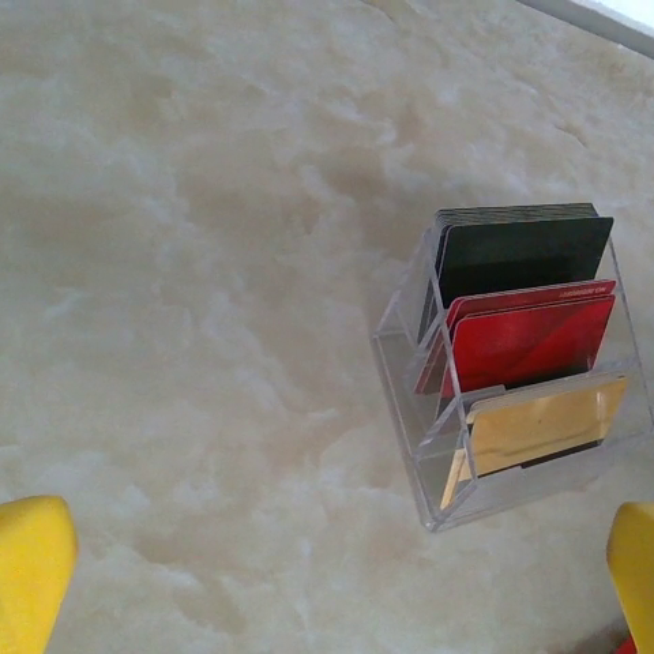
How far forward is the red card at (x=523, y=346), measured from the fingertips along where the gripper points? [centimeters]
Projected onto the approach axis, the distance from the fingertips to the red card at (x=523, y=346) comes to 13.6cm.
The red card at (x=523, y=346), relative to the gripper: left side or right side?
From the hand's current position, the red card at (x=523, y=346) is to the right.
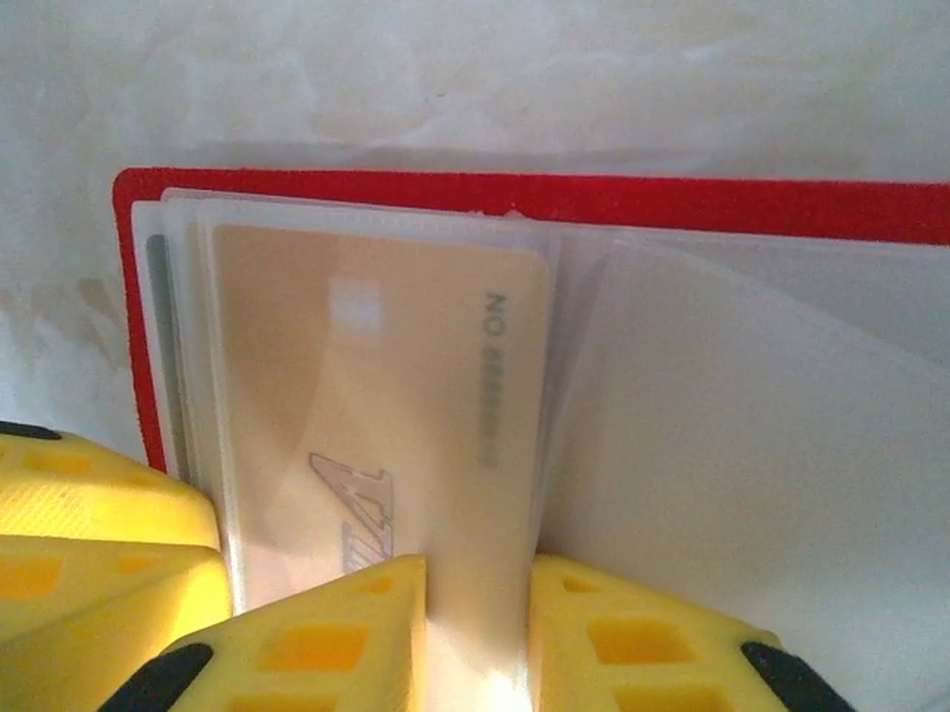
How far forward is the tan credit card at (x=380, y=367), measured from the fingertips along where the gripper points? [centimeters]
Projected onto the approach axis, the distance from the fingertips to the tan credit card at (x=380, y=367) comes to 0.7cm.
The red cover at (x=909, y=214), relative to the gripper: left side or right side?
From the hand's current position, the red cover at (x=909, y=214) is to the right.
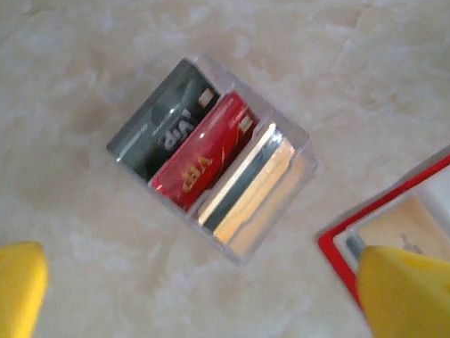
How far forward is the red card at (x=209, y=149), measured from the fingertips along where the gripper points? [centimeters]
Projected onto the approach axis, the distance from the fingertips to the red card at (x=209, y=149) comes to 15.3cm.
The card holder at (x=243, y=161), relative to the gripper: left side or right side?
From the hand's current position, the card holder at (x=243, y=161) is to the right.
